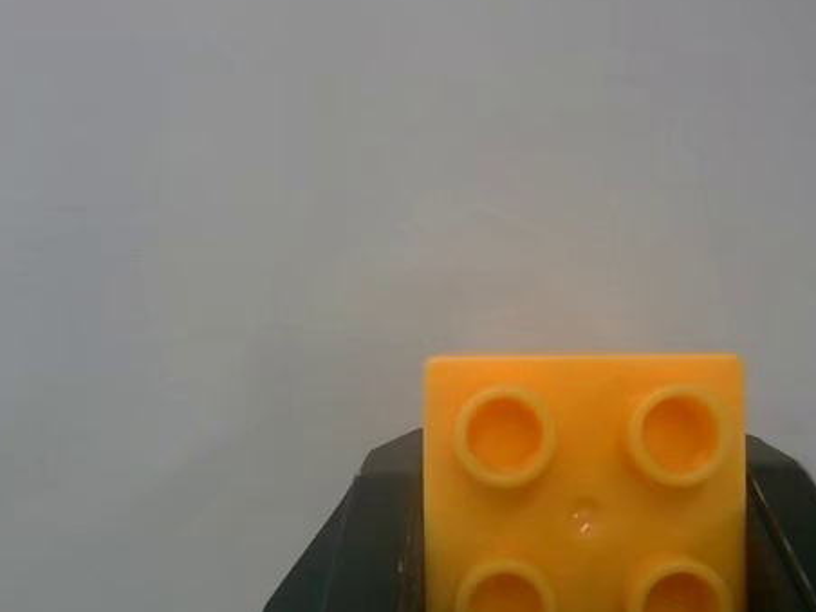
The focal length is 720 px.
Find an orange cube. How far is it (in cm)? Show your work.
Pixel: (585, 511)
Edge pixels: (425, 515), (746, 515)
Span in the image = 746 − 425 = 321 px
Real span ≈ 3.3 cm
Distance from the camera = focal length × real span ÷ span in the image = 720 × 3.3 ÷ 321 = 7.4 cm
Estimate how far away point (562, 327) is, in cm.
10.6
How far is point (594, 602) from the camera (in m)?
0.073
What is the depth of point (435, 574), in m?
0.075
